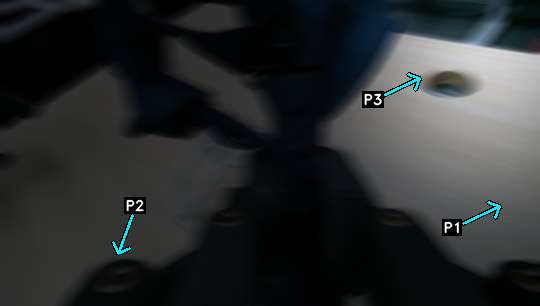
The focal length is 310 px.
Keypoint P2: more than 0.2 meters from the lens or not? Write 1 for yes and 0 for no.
1

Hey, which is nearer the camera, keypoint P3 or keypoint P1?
Keypoint P1 is closer to the camera.

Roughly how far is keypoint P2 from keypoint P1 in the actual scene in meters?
0.338 meters

